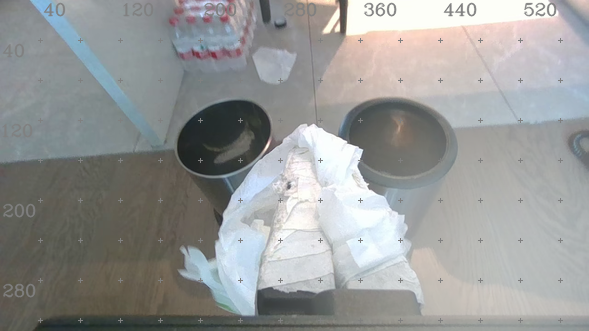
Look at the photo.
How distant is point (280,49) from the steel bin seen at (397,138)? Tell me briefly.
About 77.2 cm, straight-line.
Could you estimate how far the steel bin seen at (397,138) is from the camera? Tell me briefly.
Estimated at 60.6 cm.
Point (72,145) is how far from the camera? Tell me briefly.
Estimated at 101.6 cm.
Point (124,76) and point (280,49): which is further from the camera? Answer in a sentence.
The farther one is point (280,49).
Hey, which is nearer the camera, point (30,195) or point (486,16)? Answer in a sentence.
The nearer one is point (30,195).
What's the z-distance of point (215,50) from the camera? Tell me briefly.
Looks like 107.3 cm.
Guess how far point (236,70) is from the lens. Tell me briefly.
Roughly 114.8 cm from the viewpoint.
